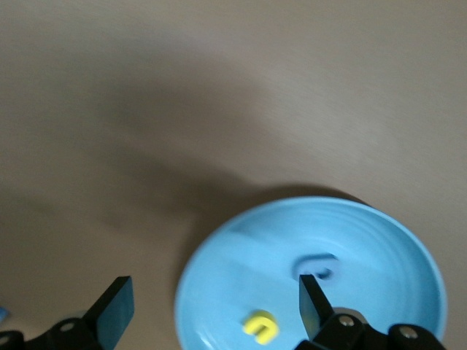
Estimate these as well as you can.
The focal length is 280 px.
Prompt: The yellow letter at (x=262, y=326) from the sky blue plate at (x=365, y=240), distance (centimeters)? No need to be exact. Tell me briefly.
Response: About 11 centimetres apart.

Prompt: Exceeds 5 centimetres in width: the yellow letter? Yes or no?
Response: No.

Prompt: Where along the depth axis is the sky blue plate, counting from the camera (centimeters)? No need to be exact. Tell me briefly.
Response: Roughly 21 centimetres from the viewpoint.

